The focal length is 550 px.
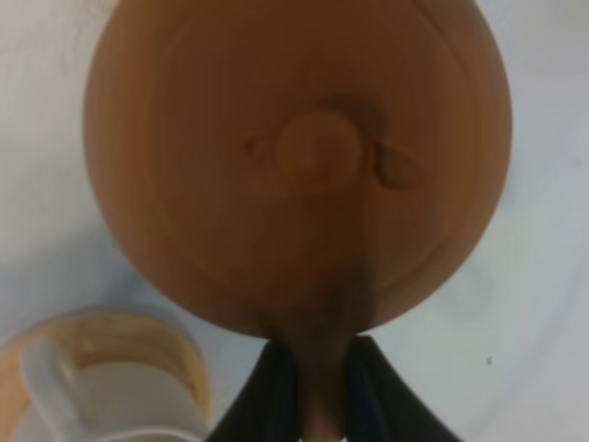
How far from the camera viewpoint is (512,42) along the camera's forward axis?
215 mm

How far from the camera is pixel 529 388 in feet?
0.891

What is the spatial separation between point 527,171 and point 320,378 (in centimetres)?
16.6

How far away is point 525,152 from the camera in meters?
0.232

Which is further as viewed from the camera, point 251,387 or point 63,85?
point 63,85

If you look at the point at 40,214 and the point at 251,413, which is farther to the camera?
the point at 40,214

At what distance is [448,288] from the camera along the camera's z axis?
0.229 metres

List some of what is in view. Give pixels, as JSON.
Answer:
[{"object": "brown teapot", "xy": [304, 166]}]

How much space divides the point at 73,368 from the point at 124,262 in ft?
0.105

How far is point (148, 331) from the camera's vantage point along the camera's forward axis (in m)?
0.172

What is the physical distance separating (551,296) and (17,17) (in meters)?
0.242

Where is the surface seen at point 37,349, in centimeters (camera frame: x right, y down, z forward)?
(-6.9, 3.4, 15.2)

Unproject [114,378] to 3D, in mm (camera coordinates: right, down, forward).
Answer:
(-50, 43, 157)

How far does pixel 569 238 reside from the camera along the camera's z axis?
25.9cm

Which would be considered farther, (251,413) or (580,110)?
(580,110)

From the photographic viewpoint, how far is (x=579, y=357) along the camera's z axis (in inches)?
11.22

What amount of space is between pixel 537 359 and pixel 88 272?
0.213m

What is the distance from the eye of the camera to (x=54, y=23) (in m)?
0.142
